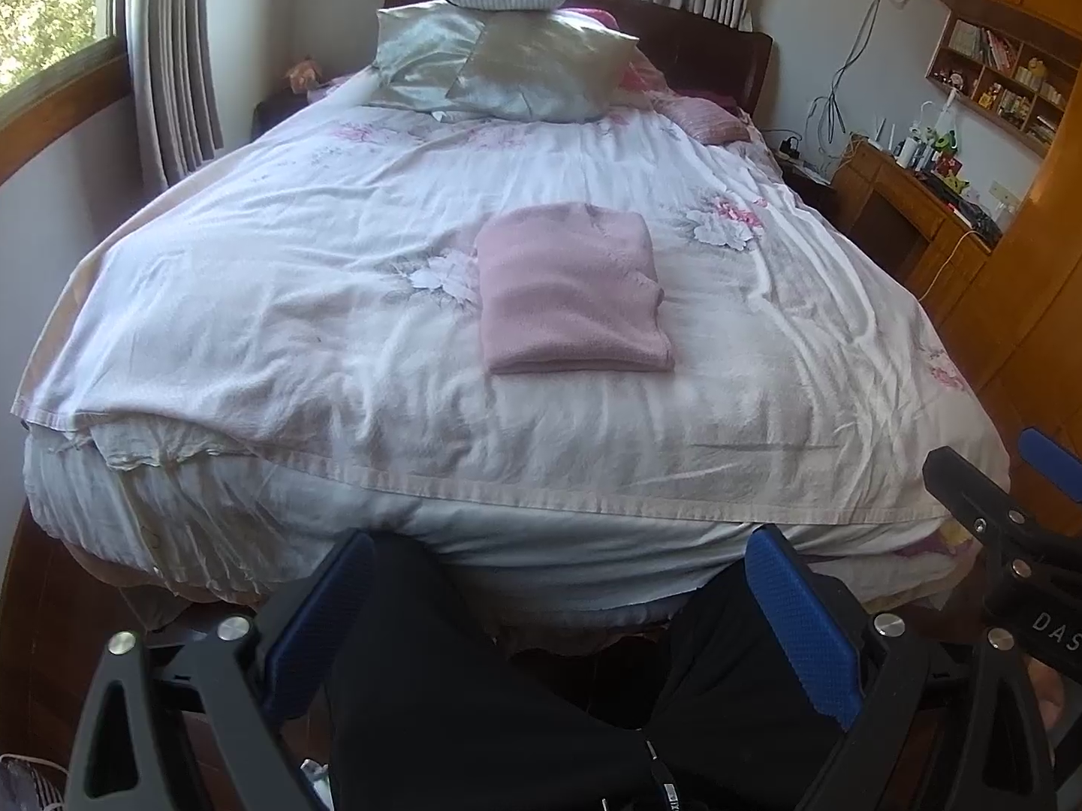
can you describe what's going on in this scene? it's a bedroom seen from the foot of a large bed, with shiny pillows near the headboard and a folded pink garment lying on the covers. there's a window with a curtain on the left, and a cluttered desk with a small wall shelf on the right. black gripper parts with blue pads show along the bottom and right edges, along with someone's legs in dark trousers.
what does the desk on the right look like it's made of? it looks like it's made of wood.
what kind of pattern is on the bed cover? it has a floral pattern, with pink and white flowers on a pale background.
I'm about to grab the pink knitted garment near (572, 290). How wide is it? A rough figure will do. 224 mm
